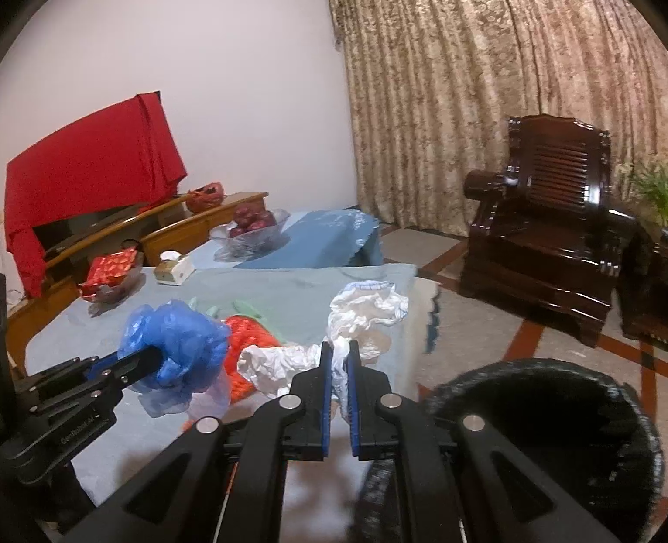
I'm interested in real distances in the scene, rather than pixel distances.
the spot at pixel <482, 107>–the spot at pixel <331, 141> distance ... 1.39 metres
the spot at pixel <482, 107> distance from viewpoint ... 1.45 metres
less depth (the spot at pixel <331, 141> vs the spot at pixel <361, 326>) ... The spot at pixel <361, 326>
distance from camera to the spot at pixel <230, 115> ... 1.65 metres
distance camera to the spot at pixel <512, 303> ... 1.14 metres
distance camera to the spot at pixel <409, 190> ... 2.23 metres
